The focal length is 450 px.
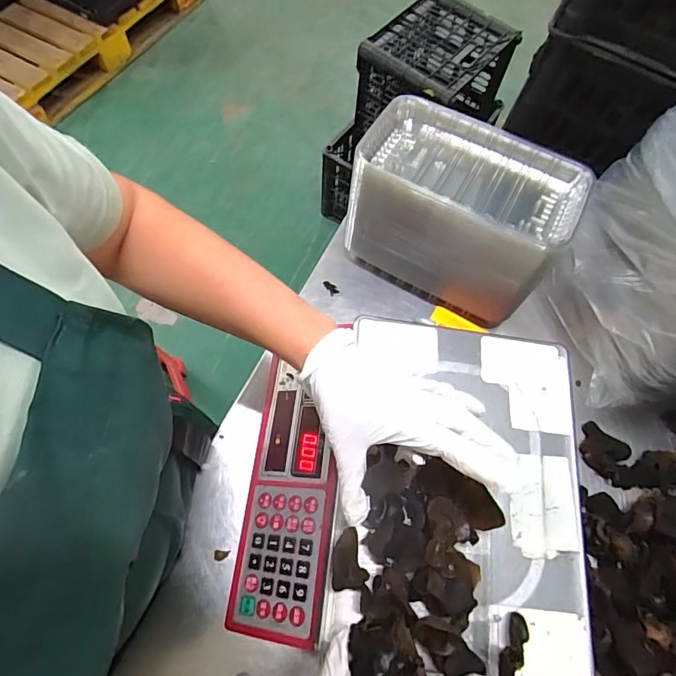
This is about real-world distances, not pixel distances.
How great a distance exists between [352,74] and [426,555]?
71.86 inches

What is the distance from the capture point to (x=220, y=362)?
1.294m

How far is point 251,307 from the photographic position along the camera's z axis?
1.167 feet

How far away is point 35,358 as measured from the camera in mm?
217

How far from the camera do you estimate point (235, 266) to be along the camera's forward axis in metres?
0.374

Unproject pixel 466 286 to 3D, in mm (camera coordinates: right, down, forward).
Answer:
(153, -61, 539)

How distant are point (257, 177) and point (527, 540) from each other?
1.565 metres

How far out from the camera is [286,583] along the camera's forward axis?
406 mm

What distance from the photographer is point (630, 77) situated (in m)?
0.541

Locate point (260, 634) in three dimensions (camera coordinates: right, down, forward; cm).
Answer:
(-6.7, 25.9, 39.7)

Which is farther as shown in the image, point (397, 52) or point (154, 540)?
point (397, 52)

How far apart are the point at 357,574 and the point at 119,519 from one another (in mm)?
198

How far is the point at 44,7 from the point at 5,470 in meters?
2.149

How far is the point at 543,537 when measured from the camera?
39.2cm

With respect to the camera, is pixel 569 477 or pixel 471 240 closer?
pixel 569 477

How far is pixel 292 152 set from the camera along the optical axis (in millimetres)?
1649

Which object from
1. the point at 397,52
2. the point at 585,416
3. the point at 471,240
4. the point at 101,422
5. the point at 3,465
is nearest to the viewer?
the point at 3,465

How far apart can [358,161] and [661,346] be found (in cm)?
36.1

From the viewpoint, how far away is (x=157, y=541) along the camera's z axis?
0.372m

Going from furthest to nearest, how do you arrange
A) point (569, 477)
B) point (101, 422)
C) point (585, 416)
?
point (585, 416)
point (569, 477)
point (101, 422)

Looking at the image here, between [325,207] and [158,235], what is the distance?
3.974 ft

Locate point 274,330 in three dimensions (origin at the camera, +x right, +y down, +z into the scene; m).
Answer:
(-0.051, -0.006, 0.360)

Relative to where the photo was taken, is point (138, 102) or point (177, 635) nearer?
point (177, 635)
